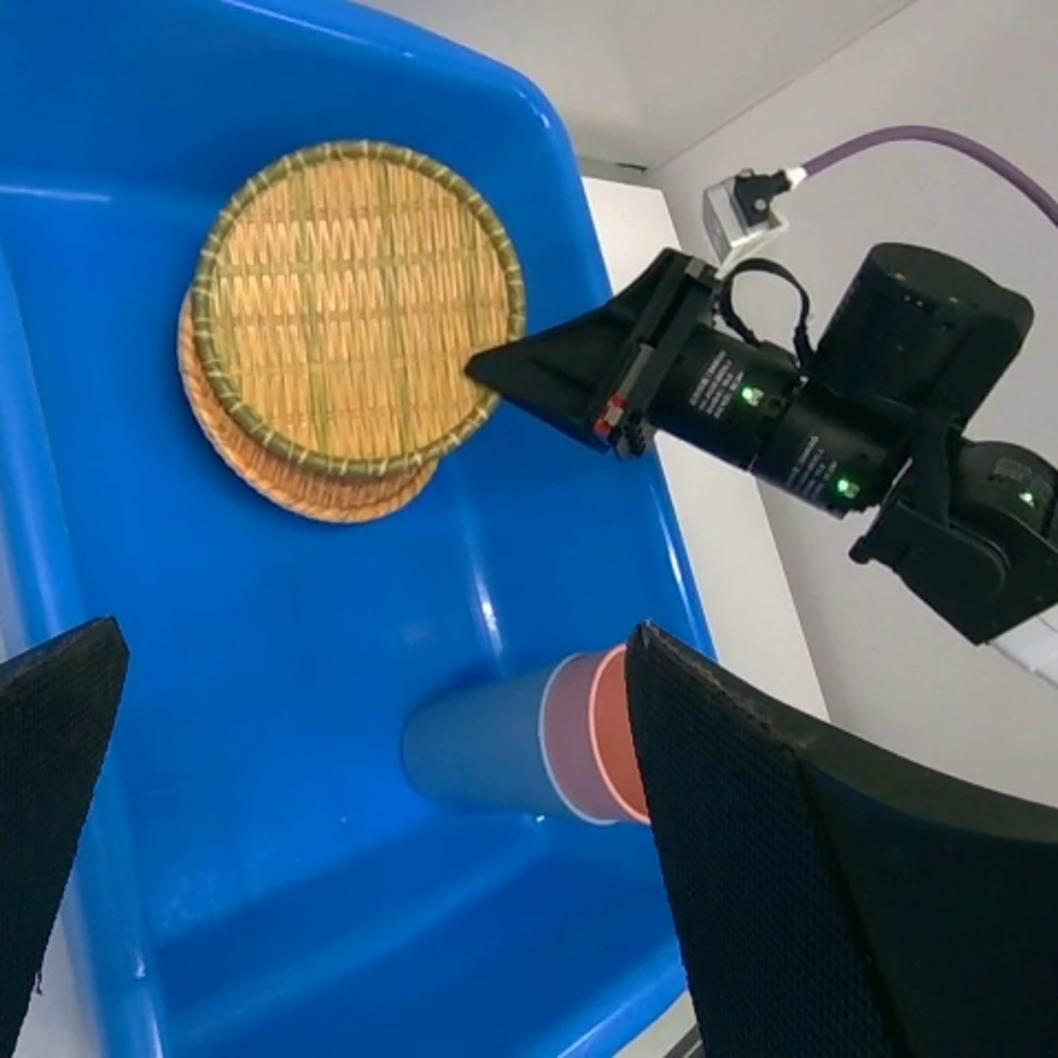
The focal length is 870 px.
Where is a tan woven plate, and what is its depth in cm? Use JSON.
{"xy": [355, 270], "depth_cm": 47.2}
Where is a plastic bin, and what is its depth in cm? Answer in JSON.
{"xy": [278, 902], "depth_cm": 45.1}
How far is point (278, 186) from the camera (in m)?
0.458
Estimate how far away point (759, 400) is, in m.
0.406
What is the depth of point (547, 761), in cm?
41.8
